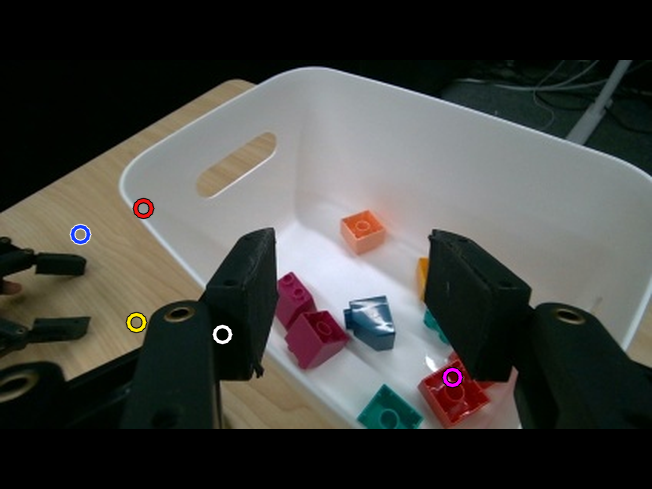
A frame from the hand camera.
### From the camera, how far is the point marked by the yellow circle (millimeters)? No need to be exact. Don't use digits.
three hundred eleven millimetres

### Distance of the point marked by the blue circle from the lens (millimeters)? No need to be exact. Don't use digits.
three hundred ninety-five millimetres

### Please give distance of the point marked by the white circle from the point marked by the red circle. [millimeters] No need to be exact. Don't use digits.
one hundred sixty-six millimetres

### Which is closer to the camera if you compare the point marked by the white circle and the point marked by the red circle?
the point marked by the white circle

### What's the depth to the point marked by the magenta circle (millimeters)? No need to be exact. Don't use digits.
two hundred thirty-three millimetres

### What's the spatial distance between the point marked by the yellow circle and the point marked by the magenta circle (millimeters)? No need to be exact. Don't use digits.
two hundred seventy-eight millimetres

